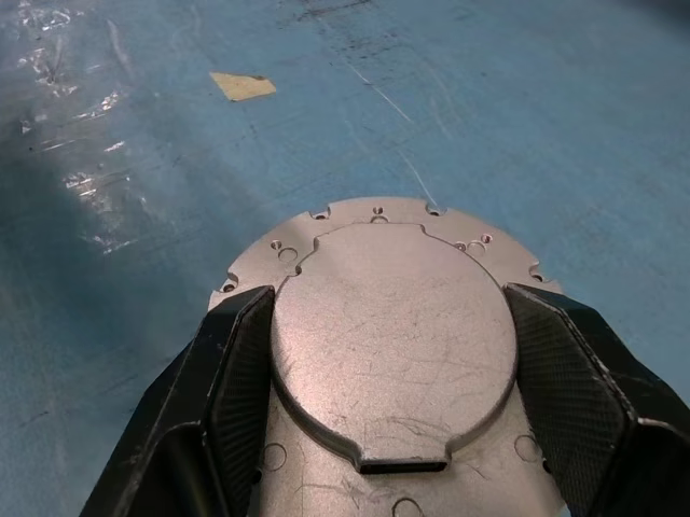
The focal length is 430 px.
I'd like to know which is nearer the camera: pixel (541, 363) or pixel (53, 57). -> pixel (541, 363)
Any idea how far pixel (541, 363) is from pixel (53, 57) (millimetres)? Number only. -> 266
Less than 40 millimeters from the camera: is that where pixel (389, 457) is? Reply YES or NO. -> NO
Give the depth of pixel (345, 109) relative to the camera. (Unit: millimetres) Number only. -> 211
I want to know how far pixel (95, 336) is from pixel (345, 109). (Unit: millimetres) Number only. -> 149
How do pixel (380, 101) and pixel (95, 336) compare, which is closer to the camera? -> pixel (95, 336)
